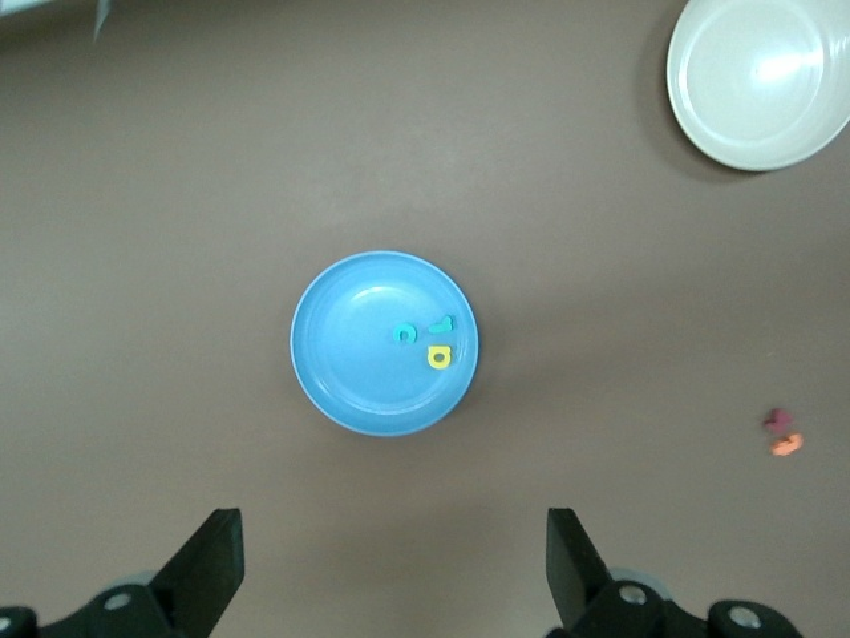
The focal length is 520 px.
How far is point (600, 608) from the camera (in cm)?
10.1
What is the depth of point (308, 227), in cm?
54.7
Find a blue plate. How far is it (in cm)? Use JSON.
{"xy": [348, 374], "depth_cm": 56.5}
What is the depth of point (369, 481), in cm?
59.0
